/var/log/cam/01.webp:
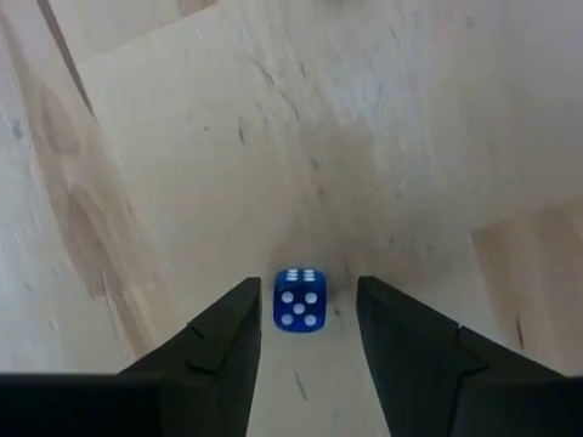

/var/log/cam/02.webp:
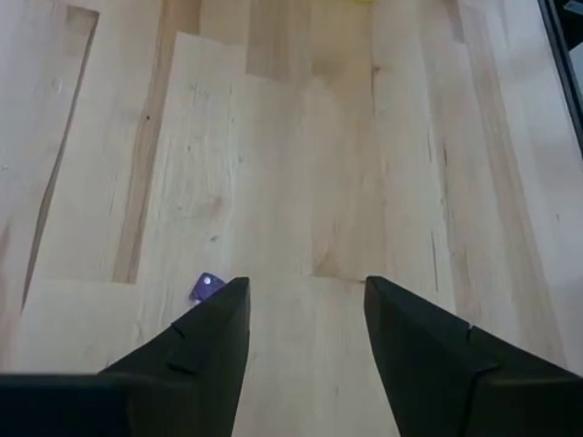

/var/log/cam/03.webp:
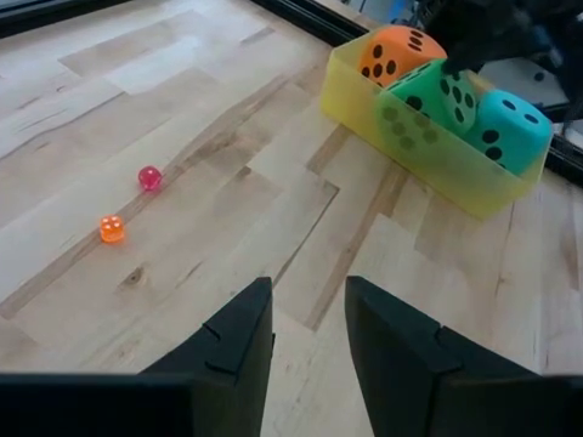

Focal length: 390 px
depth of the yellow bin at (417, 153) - 43.5 cm.
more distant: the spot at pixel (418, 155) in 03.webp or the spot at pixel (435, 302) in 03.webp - The spot at pixel (418, 155) in 03.webp.
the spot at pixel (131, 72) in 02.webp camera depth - 21.7 cm.
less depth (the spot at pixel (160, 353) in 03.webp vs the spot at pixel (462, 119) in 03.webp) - The spot at pixel (160, 353) in 03.webp.
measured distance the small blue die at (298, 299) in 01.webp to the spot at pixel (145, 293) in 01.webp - 4.6 cm.
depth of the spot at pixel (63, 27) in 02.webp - 21.2 cm.
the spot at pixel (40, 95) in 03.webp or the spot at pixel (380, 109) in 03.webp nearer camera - The spot at pixel (40, 95) in 03.webp.
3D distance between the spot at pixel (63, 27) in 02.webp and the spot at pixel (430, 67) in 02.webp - 24.7 cm.
